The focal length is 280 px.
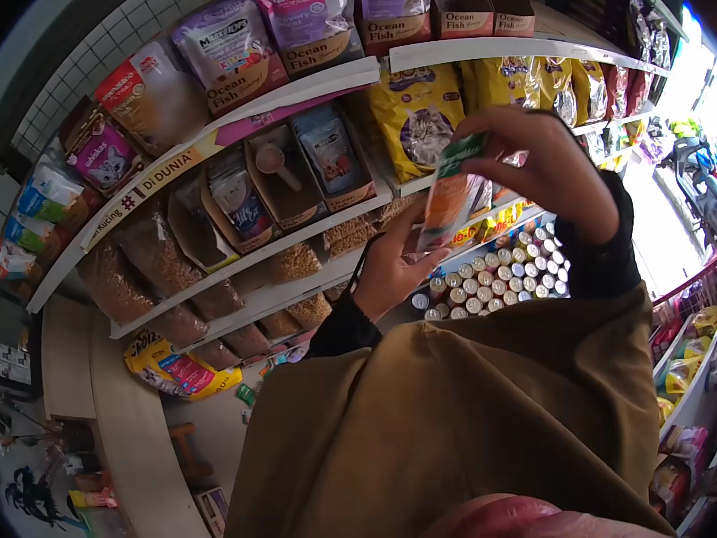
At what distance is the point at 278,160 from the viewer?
517 mm

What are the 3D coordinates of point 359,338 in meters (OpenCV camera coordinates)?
(0.002, 0.080, 0.314)

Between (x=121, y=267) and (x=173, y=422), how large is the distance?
110.7 cm

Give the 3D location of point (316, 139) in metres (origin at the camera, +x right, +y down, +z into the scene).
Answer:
(-0.080, -0.248, 0.489)

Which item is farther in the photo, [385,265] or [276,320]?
[276,320]

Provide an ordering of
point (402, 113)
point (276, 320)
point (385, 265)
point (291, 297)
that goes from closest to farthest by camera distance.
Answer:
1. point (385, 265)
2. point (402, 113)
3. point (291, 297)
4. point (276, 320)

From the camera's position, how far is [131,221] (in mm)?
401

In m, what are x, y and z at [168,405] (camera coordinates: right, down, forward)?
(-0.967, 0.683, 1.037)

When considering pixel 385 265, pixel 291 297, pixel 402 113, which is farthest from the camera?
pixel 291 297

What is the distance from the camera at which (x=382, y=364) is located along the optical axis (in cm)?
28.9

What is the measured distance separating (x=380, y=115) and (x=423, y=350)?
1.396ft

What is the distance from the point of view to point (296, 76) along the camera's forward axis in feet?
0.867

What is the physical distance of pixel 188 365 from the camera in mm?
1014

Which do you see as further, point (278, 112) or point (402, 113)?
point (402, 113)

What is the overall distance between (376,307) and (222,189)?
38.8 centimetres

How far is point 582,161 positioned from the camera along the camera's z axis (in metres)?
0.142

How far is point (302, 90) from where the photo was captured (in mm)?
273

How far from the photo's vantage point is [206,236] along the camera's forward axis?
1.898ft

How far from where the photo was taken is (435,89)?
0.456m

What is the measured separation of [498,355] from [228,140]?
1.334 ft

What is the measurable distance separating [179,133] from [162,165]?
0.048 metres

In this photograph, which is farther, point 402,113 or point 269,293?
point 269,293

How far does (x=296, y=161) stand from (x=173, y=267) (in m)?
0.343
